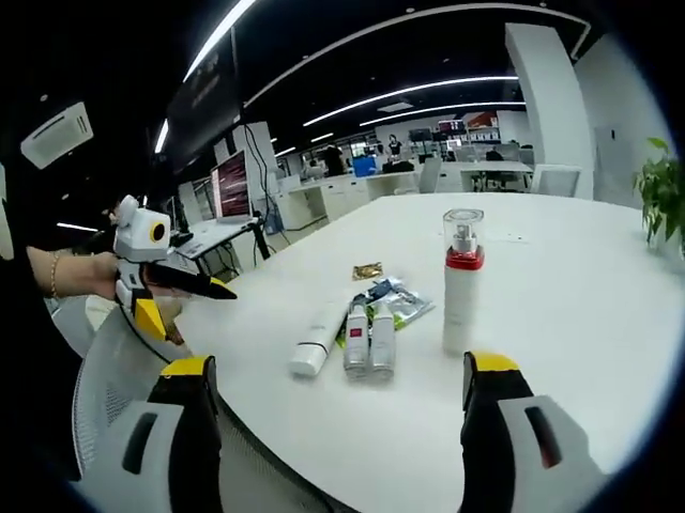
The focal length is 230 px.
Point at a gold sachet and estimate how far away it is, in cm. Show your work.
Location: (367, 271)
Endpoints: (352, 274), (381, 269)
Apparent size = √((381 − 352)² + (274 − 269)²) = 29 px
Actual size ≈ 6.3 cm
Depth = focal length × actual size / apparent size = 230 × 6.3 / 29 = 50.0 cm
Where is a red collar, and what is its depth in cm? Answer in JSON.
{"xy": [465, 260], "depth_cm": 18.8}
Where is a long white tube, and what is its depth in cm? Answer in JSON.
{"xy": [317, 338], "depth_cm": 28.7}
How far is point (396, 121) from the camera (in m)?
5.352
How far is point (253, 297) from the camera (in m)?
0.502
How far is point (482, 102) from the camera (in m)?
3.979
